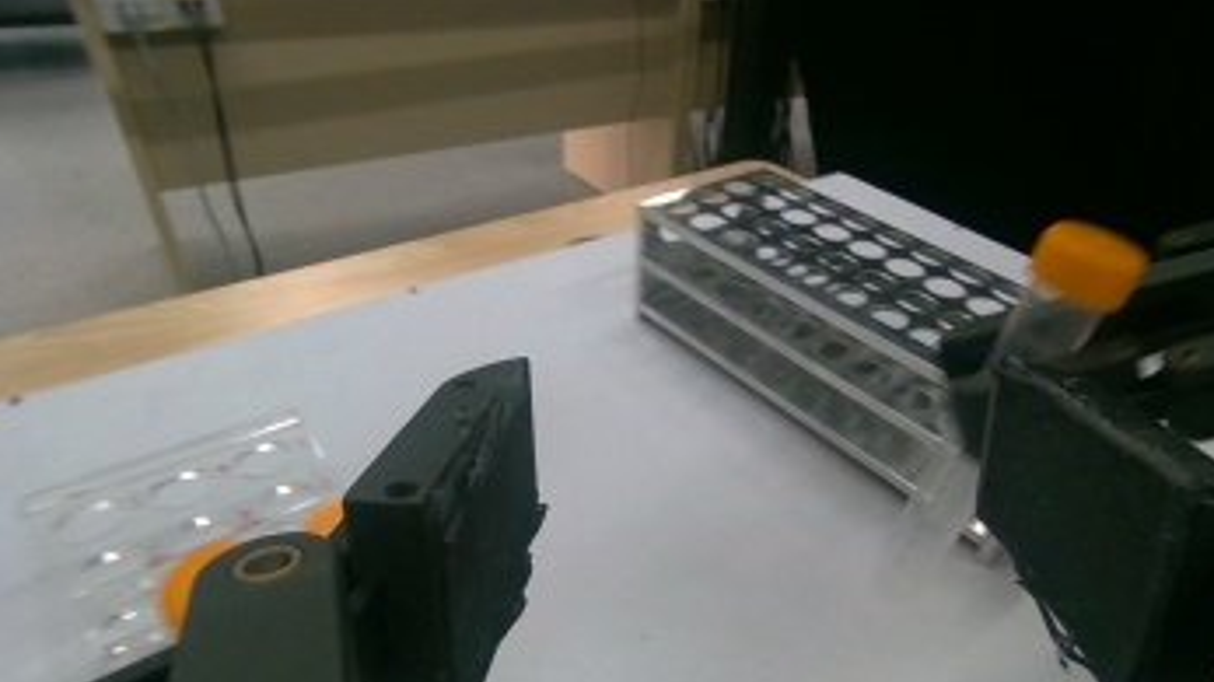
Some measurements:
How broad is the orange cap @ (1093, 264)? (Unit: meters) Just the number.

0.021

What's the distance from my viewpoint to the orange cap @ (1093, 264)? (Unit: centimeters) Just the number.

15.3

